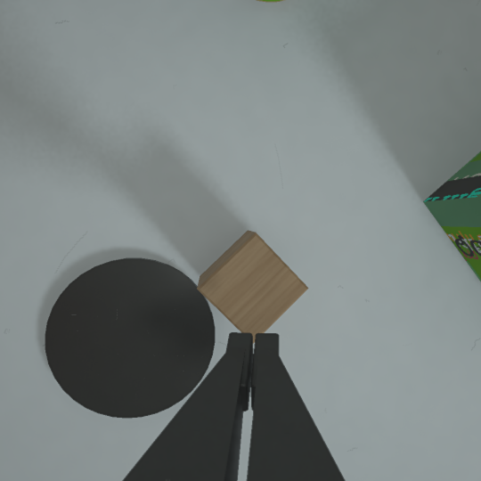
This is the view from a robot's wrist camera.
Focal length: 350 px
In the pointing direction, the distance still to close between the jaws and pixel column 323, row 161 is 4 inches.
You point straight at pixel column 52, row 150 after moving 4 inches left and 2 inches up.
The off-center distance of the coaster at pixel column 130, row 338 from the gripper centerline is 3 inches left.
The lateral move that lines the hand up with pixel column 448, row 107 is 5 inches right.
Measured from the fingertips, the block near column 251, row 285 is 1 inch away.
